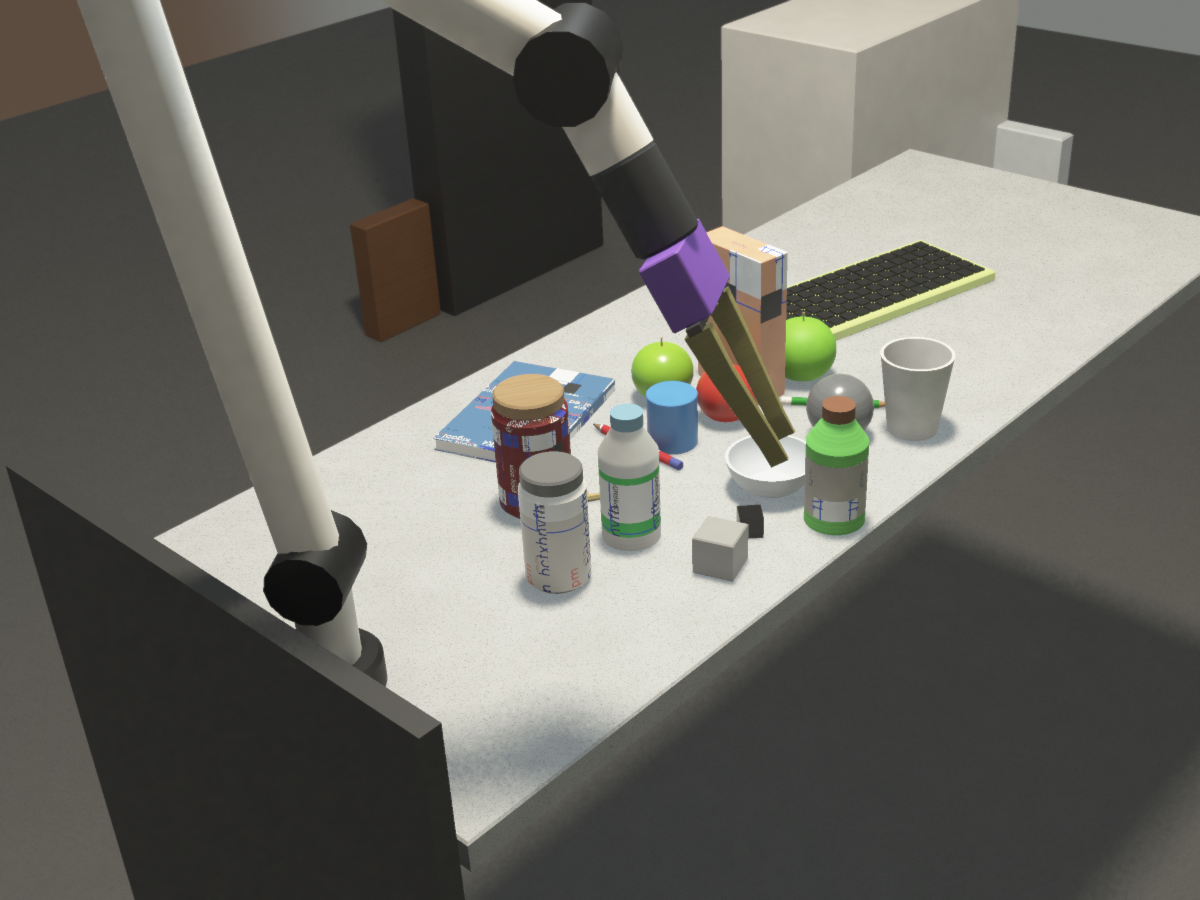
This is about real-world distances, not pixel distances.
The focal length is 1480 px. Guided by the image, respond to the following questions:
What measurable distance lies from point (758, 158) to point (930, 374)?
4.816ft

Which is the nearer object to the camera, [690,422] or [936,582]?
[690,422]

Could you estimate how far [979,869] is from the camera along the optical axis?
2193 mm

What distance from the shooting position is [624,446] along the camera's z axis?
132.9 cm

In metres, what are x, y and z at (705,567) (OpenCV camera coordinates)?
(0.095, 0.106, 1.333)

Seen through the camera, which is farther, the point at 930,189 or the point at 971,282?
the point at 930,189

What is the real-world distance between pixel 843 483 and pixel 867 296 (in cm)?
48.6

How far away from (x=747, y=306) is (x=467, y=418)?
1.043 feet

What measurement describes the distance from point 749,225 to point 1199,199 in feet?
6.64

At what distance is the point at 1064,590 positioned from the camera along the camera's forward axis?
2760mm

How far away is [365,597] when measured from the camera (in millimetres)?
1334

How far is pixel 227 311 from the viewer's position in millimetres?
1032

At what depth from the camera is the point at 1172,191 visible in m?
4.39

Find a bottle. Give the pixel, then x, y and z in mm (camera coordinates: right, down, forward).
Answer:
(836,470), at (215, 19, 1347)

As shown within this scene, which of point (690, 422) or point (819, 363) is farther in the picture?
point (819, 363)

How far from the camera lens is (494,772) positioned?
1134 mm

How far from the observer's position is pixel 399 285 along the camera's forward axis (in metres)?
3.75

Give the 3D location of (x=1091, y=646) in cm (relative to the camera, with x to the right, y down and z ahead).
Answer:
(86.7, 34.7, 261.8)
